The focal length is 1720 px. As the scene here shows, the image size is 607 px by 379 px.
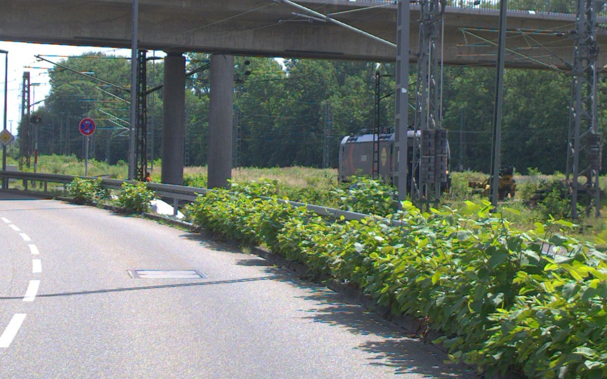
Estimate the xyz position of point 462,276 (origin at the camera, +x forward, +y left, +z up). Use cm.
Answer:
(1296, -119, -65)

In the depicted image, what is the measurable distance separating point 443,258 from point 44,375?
3470 millimetres

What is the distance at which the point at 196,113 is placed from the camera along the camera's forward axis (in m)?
78.3

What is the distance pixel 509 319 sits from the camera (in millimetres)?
11367

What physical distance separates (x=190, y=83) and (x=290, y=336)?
6390 cm

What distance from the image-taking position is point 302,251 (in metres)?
23.9

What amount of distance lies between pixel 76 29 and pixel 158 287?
47.3 metres

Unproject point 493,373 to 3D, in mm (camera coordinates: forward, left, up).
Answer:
(11135, -1228, -1182)

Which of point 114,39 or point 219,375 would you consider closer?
point 219,375

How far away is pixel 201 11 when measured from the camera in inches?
2724

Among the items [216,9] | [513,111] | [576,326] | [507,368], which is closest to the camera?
[576,326]

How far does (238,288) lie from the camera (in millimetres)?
20121

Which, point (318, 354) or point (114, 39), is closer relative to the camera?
point (318, 354)

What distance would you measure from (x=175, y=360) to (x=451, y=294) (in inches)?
84.4

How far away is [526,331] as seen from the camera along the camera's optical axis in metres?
10.3

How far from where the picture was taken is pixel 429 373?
12.3 metres

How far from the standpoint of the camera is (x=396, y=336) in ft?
48.3

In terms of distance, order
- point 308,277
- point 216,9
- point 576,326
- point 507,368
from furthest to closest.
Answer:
point 216,9 > point 308,277 > point 507,368 > point 576,326

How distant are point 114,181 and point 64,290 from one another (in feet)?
115

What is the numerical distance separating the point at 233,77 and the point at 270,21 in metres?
2.76

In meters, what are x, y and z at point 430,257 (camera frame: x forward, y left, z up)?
(13.48, -0.99, -0.53)

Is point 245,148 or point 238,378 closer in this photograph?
point 238,378

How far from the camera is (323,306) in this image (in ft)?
58.4
